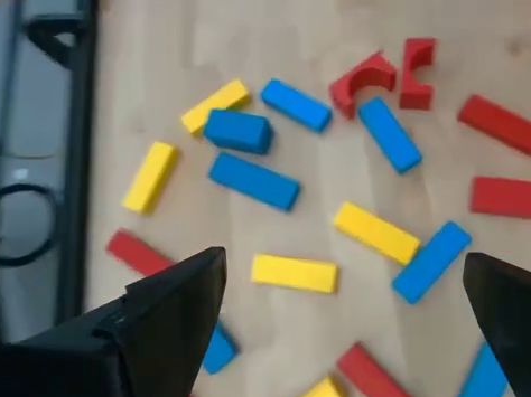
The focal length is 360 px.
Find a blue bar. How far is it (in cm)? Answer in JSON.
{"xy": [399, 149], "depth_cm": 33.6}
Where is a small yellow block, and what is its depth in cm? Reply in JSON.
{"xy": [230, 98], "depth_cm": 37.9}
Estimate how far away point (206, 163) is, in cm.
38.2
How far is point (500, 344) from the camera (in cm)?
8.8
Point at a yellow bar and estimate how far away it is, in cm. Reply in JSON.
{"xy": [327, 385], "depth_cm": 28.8}
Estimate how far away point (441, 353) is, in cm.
30.0
